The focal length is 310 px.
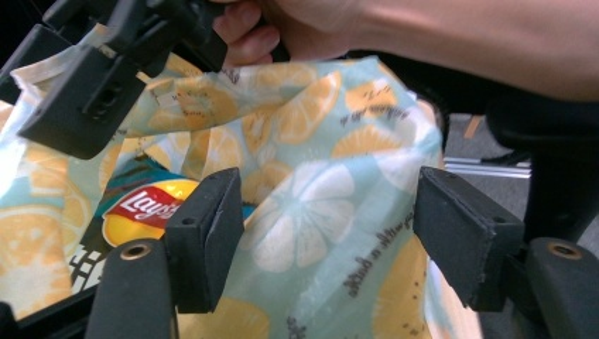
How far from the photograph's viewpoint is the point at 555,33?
0.239 metres

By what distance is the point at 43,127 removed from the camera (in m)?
0.087

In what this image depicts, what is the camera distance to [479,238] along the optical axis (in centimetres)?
6.9

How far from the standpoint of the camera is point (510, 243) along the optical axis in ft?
0.221

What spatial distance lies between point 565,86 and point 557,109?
0.089ft

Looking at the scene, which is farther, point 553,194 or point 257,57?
point 553,194

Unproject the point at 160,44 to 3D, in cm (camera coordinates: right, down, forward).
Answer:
(-5.0, -4.5, 11.0)

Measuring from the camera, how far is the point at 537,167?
13.18 inches

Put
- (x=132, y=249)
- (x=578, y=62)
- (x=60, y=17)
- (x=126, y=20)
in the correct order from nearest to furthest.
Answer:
(x=132, y=249) < (x=126, y=20) < (x=60, y=17) < (x=578, y=62)

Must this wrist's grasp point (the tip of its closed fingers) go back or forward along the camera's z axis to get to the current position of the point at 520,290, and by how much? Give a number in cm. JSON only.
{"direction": "back", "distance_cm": 4.9}

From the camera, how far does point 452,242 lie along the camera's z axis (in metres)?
0.079

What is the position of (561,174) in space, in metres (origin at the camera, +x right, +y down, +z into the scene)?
(0.281, 0.005, 0.326)

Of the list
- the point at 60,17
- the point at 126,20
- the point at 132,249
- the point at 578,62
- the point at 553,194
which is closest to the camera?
the point at 132,249

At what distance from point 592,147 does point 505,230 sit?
0.986 ft

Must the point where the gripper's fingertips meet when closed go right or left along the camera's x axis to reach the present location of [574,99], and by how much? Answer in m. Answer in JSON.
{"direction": "right", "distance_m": 0.257}

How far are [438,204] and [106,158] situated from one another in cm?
17.1

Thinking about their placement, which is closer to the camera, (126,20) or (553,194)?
(126,20)

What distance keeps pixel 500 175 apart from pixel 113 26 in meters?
1.381

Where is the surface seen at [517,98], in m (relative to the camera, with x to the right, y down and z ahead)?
(0.229, -0.075, 0.319)

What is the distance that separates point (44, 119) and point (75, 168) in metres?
0.081

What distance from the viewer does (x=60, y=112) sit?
3.40 inches

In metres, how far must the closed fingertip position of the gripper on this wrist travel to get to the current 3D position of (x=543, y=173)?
0.340

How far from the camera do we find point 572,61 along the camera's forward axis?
0.251 meters

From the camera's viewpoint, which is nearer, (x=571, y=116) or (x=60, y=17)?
(x=60, y=17)

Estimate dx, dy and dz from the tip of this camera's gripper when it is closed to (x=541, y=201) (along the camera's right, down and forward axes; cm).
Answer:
(27.7, 3.0, 24.6)

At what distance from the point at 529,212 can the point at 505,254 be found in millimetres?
399

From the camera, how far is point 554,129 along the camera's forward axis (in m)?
0.283
